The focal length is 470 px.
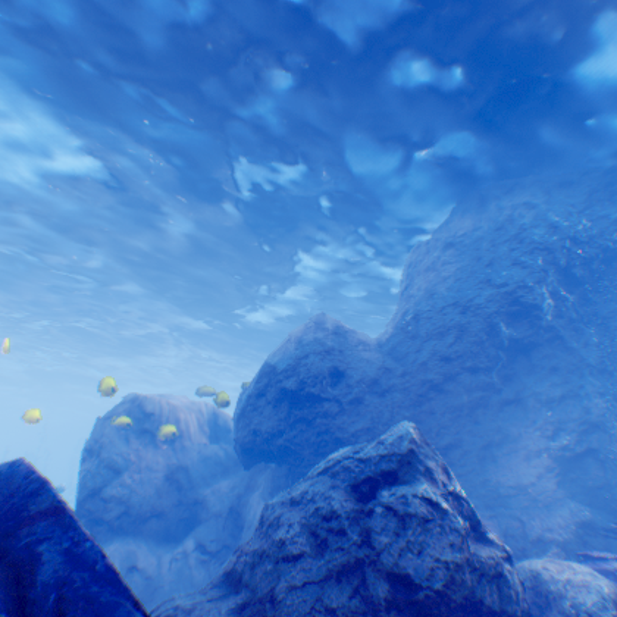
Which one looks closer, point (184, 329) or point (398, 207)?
point (398, 207)

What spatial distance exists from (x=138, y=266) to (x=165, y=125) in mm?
9466

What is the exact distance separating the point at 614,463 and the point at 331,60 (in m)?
10.9

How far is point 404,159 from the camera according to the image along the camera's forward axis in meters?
13.0

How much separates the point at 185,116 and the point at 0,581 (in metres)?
11.0

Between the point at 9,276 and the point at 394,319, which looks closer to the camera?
the point at 394,319

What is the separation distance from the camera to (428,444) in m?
6.84

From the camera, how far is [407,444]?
6.46 metres

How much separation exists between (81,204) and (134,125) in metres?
5.03

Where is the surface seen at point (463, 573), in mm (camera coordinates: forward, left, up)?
(5350, -1736, -2993)

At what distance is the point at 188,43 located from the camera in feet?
32.1

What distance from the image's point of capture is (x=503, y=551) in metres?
6.12

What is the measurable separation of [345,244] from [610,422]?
992 centimetres

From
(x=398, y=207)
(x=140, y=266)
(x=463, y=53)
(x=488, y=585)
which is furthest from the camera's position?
(x=140, y=266)

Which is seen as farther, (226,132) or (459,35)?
(226,132)

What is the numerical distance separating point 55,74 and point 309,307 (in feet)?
51.4

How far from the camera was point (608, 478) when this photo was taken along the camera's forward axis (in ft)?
35.2

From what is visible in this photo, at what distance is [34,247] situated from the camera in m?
18.9

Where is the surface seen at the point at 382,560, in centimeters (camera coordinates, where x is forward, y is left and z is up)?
(518, -80, -277)

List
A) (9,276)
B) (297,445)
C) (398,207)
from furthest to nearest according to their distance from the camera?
(9,276) > (398,207) > (297,445)

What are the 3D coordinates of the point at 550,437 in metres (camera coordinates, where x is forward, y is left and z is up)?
(10.93, -5.48, -2.94)

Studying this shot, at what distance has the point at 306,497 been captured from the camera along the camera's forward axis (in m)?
6.33

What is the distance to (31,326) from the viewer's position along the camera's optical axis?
29.6m
